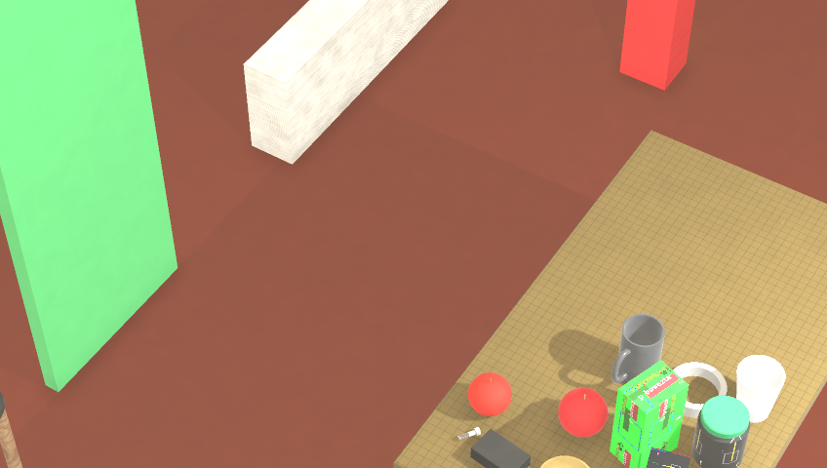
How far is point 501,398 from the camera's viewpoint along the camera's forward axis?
2.800 metres

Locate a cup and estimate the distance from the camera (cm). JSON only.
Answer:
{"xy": [759, 385], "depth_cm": 284.4}

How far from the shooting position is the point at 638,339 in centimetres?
288.8

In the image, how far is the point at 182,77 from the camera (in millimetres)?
4719

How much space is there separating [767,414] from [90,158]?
1.613 meters

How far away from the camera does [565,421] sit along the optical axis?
2.779 meters

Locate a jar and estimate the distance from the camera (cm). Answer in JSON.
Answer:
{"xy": [721, 433], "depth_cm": 268.8}

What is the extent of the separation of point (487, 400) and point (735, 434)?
0.395 metres

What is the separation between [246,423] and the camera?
394.9 centimetres

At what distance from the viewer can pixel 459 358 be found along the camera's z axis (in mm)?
4072

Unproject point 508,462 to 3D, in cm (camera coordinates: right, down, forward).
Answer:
(14.9, 35.9, 274.9)

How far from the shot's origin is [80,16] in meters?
3.484

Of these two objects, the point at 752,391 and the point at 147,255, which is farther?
the point at 147,255

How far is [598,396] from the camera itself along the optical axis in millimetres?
2785

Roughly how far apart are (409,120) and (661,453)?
6.726ft

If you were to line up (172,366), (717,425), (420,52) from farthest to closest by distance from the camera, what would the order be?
(420,52) > (172,366) > (717,425)

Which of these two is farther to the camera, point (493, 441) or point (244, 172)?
point (244, 172)

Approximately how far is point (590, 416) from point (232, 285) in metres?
1.636

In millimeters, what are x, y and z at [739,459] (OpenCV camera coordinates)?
(513, 355, 2753)
